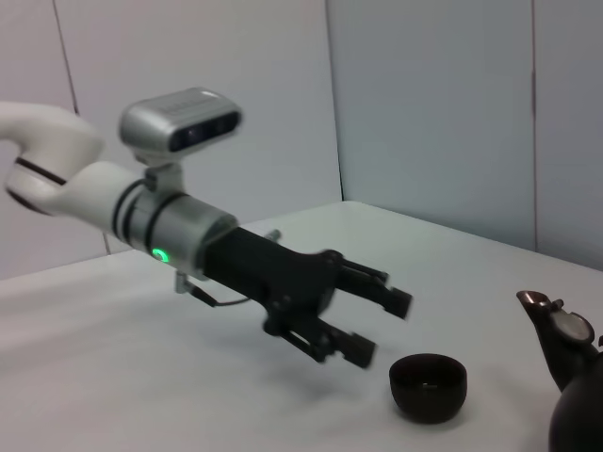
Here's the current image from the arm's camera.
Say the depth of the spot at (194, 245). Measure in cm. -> About 40.8 cm
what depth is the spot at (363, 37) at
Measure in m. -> About 0.875 m
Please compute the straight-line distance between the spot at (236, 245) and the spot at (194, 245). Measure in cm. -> About 3.0 cm
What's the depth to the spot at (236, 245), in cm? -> About 41.4 cm
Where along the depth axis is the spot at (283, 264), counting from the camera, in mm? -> About 404 mm
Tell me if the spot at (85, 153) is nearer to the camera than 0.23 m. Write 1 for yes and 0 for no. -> 0
